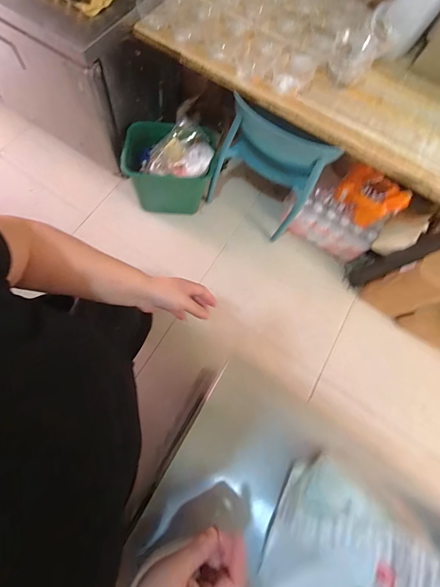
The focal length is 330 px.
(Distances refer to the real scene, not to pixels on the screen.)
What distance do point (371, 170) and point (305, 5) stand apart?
1.903ft

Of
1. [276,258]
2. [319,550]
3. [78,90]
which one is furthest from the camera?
[276,258]

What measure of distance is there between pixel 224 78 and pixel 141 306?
658 mm

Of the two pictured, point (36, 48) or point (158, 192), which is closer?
point (36, 48)

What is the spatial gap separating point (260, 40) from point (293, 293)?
0.953m

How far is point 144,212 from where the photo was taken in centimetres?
143.2

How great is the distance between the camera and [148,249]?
145.2 cm

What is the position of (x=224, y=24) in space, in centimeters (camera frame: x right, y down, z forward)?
(1.4, -71.5, 72.9)

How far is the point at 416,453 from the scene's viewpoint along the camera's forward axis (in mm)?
1428

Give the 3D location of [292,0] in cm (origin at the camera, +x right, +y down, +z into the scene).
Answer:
(22.7, -90.2, 84.6)

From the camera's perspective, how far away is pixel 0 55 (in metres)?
0.863

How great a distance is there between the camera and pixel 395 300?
1.336m

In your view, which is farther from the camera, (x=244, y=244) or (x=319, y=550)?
(x=244, y=244)

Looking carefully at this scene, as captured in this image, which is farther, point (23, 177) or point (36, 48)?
point (23, 177)

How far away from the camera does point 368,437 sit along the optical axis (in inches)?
56.77

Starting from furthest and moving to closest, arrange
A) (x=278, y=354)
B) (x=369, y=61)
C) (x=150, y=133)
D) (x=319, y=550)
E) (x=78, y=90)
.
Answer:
(x=278, y=354), (x=150, y=133), (x=78, y=90), (x=369, y=61), (x=319, y=550)

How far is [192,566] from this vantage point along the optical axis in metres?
0.413

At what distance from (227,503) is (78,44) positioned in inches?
39.77

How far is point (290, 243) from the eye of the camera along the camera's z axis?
4.851 ft

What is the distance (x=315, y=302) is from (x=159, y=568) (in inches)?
44.22

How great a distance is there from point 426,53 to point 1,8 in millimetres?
1157

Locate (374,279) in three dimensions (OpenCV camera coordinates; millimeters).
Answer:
(605, -91, 1398)

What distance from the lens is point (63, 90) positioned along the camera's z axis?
0.878 metres
